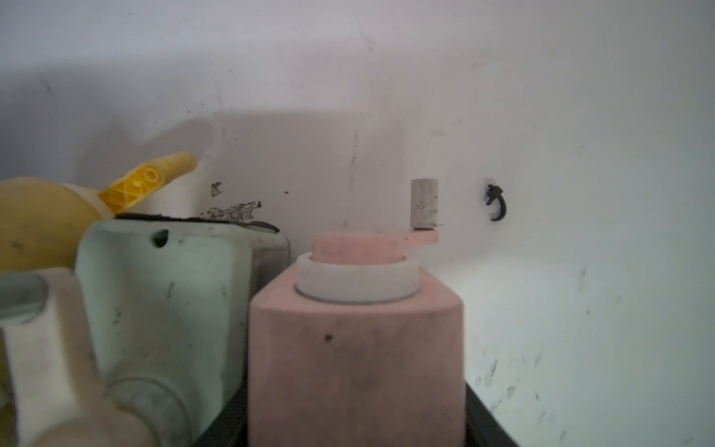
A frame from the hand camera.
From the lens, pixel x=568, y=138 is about 14.6 centimeters away.
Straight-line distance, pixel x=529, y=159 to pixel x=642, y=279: 9.5 centimeters.
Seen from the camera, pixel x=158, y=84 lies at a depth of 13.5 centimeters.
